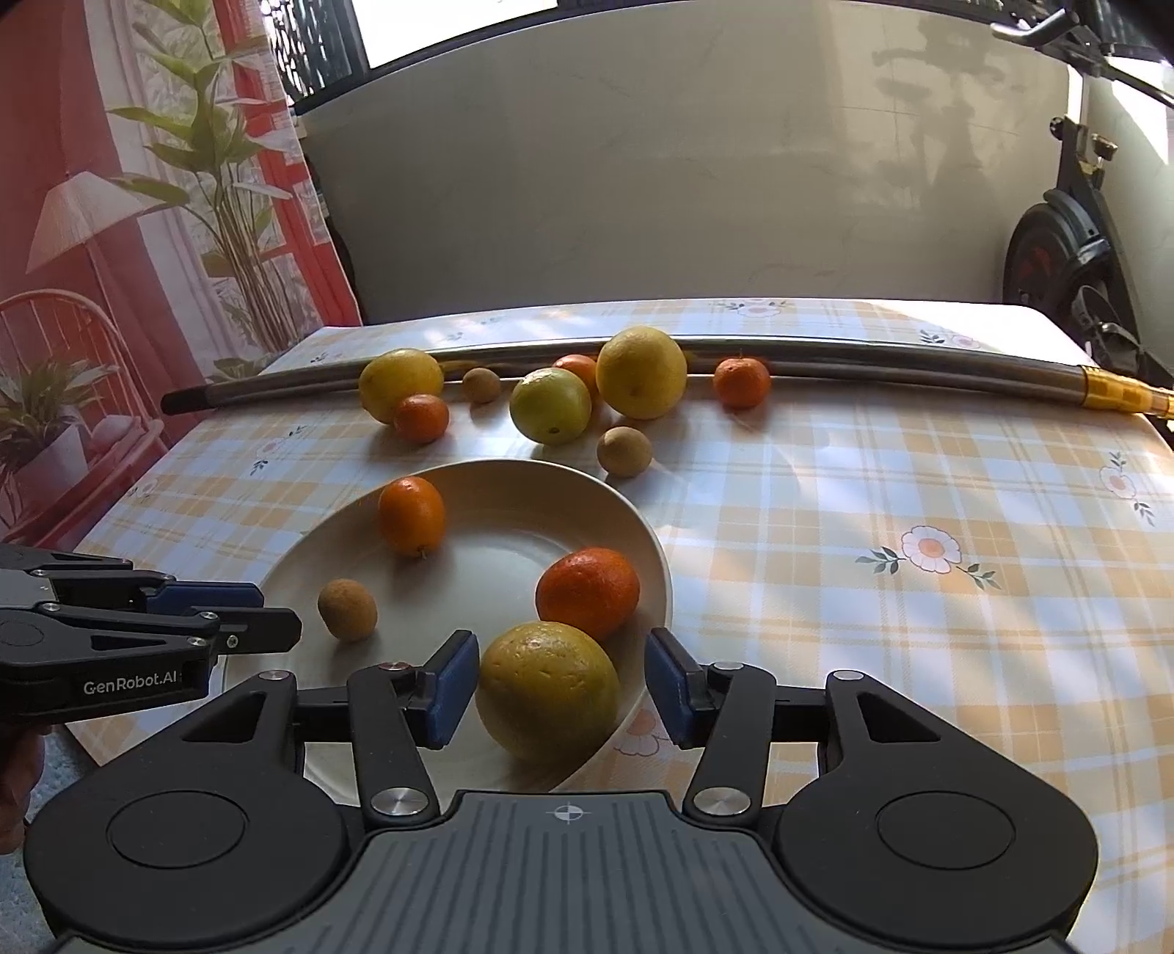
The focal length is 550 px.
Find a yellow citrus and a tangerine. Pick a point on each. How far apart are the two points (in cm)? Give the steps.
Yellow citrus: pixel (548, 690), depth ≈ 13.4 cm
Tangerine: pixel (587, 593), depth ≈ 19.2 cm
Gap across the image ≈ 2.1 cm
Depth gap = 19.2 - 13.4 = 5.8 cm
Total distance = √(gap across the image² + depth gap²) = √(2.1² + 5.8²) = 6.2 cm
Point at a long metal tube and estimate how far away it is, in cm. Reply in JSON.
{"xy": [881, 359], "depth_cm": 30.7}
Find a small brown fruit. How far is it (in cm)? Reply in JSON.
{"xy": [347, 609], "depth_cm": 22.9}
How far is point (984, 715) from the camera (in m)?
0.15
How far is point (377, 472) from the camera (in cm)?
35.6
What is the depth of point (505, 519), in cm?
28.0
